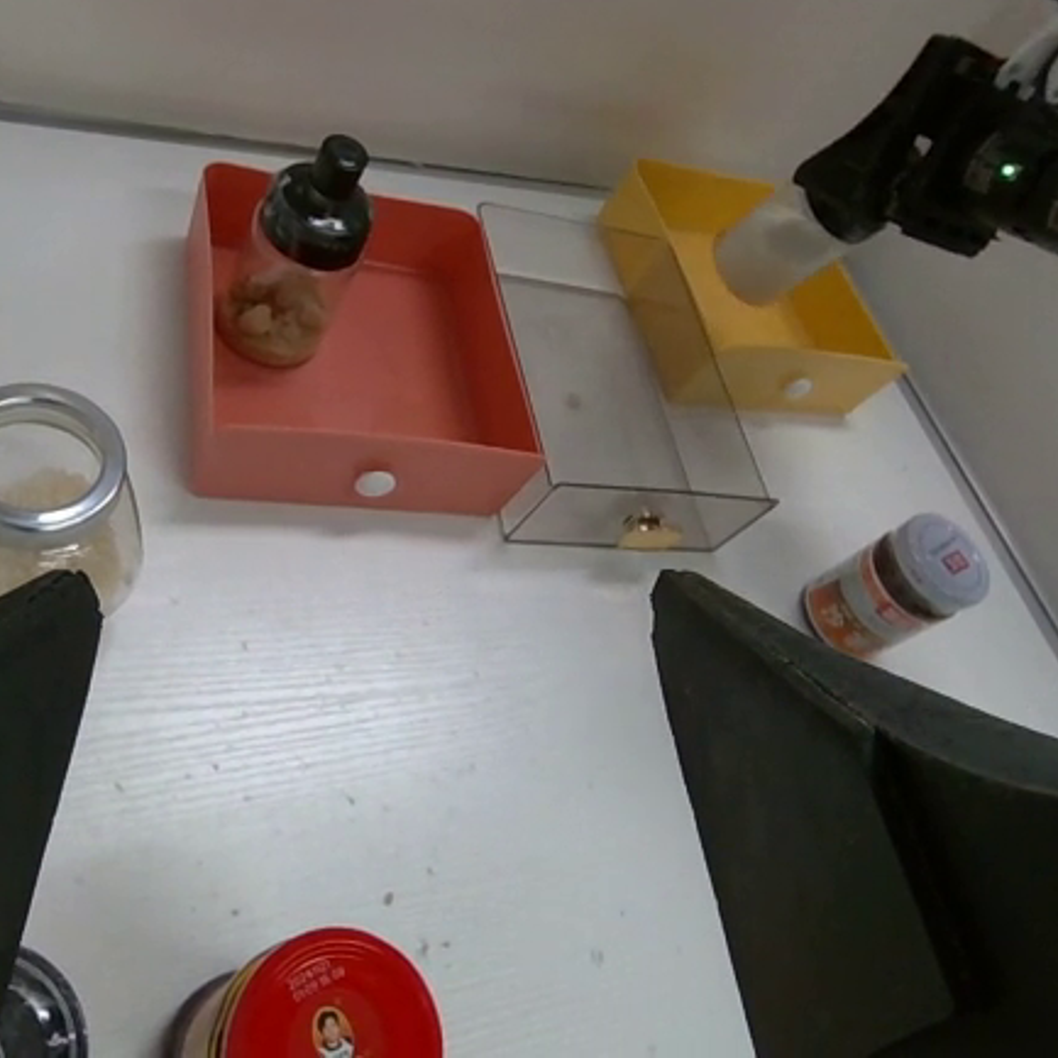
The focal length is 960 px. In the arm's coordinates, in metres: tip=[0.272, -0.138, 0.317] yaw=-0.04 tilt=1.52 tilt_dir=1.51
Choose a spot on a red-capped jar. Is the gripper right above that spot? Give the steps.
Red-capped jar: at (331, 995)
Going straight down, the gripper lands at: (119, 943)
Gap right in the picture: about 0.049 m
Gap up in the picture: about -0.033 m
Picture right, in the arm's axes = (cos(yaw), sin(yaw)) = (cos(-0.04), sin(-0.04)) = (0.999, -0.040)
Picture up, in the arm's axes = (-sin(yaw), cos(yaw)) = (0.040, 0.999)
Move = gap right * picture right + gap up * picture up = 0.049 * (0.999, -0.040) + (-0.033) * (0.040, 0.999) = (0.048, -0.035) m
Target = tip + move = (0.272, -0.138) + (0.048, -0.035) = (0.320, -0.173) m
Length of the move = sqrt(0.048^2 + (-0.035)^2) = 0.059 m
Lined up (within 0.02 m)? 0.059 >= 0.02, so no
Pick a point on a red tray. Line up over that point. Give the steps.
Red tray: at (411, 392)
Going straight down, the gripper lands at: (119, 943)
Gap right in the picture: about 0.122 m
Gap up in the picture: about 0.319 m
Picture right, in the arm's axes = (cos(yaw), sin(yaw)) = (cos(-0.04), sin(-0.04)) = (0.999, -0.040)
Picture up, in the arm's axes = (-sin(yaw), cos(yaw)) = (0.040, 0.999)
Move = gap right * picture right + gap up * picture up = 0.122 * (0.999, -0.040) + 0.319 * (0.040, 0.999) = (0.135, 0.314) m
Target = tip + move = (0.272, -0.138) + (0.135, 0.314) = (0.407, 0.176) m
Length of the move = sqrt(0.135^2 + 0.314^2) = 0.342 m
Lined up before moving (within 0.02 m)? 0.342 >= 0.02, so no
